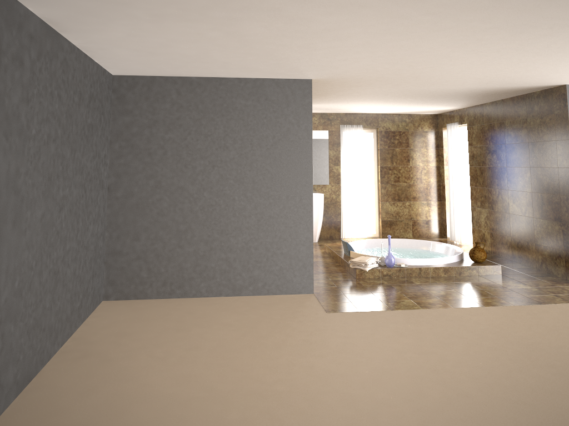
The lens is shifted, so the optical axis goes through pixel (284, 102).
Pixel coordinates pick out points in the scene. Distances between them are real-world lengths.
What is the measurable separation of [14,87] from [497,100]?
701 cm

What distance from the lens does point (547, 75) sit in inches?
219

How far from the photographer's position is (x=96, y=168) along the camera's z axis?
4.91 meters

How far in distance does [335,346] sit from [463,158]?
654cm

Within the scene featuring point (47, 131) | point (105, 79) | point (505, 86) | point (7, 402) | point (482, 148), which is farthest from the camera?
point (482, 148)

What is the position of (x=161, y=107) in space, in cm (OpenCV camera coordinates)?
(-142, 6, 556)

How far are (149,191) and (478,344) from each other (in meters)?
3.59

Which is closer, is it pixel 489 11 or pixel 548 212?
pixel 489 11

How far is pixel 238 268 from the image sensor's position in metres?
5.44

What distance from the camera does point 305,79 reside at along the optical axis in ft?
19.1

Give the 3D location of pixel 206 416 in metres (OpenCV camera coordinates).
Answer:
(-0.46, 1.86, 2.84)

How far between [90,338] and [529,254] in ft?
19.3

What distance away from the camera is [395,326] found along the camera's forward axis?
14.4 ft

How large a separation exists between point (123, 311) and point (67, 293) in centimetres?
98

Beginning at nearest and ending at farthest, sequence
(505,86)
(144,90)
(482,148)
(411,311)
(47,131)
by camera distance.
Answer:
(47,131) < (411,311) < (144,90) < (505,86) < (482,148)

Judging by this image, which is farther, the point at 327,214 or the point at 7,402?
the point at 327,214

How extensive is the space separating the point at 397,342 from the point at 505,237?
4308mm

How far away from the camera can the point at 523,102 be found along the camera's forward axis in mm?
7115

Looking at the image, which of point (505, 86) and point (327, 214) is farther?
point (327, 214)

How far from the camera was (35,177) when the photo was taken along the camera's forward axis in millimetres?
3319

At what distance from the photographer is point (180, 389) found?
3.18 metres

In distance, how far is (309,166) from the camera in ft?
18.6

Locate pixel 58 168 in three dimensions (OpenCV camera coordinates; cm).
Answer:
(-178, 52, 378)
